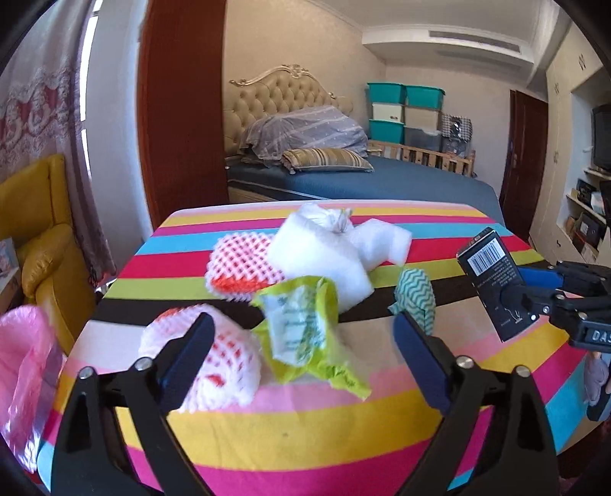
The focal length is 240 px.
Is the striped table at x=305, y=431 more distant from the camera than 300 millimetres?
no
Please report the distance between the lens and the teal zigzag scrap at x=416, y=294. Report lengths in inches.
around 7.9 inches
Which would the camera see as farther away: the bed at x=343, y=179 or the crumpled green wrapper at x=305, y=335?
the bed
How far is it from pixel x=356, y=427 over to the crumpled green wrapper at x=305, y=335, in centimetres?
around 7.9 centimetres
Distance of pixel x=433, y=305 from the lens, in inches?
around 7.6 inches
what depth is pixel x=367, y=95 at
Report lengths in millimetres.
around 2999 millimetres
